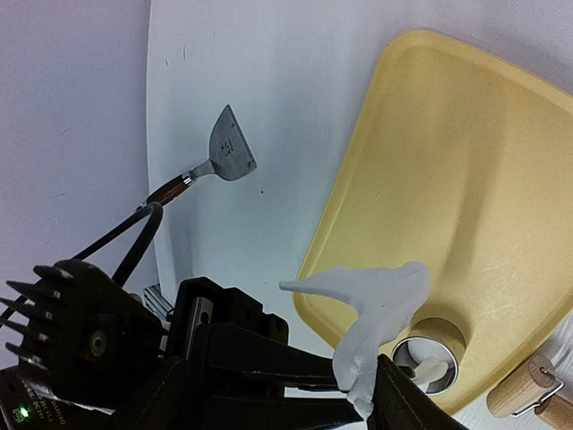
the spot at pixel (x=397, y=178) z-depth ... 23.5 cm.
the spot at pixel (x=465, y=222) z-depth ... 20.2 cm.
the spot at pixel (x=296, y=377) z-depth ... 10.6 cm.
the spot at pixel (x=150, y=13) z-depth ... 47.4 cm.
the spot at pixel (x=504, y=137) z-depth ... 16.8 cm.
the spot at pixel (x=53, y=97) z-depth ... 41.9 cm.
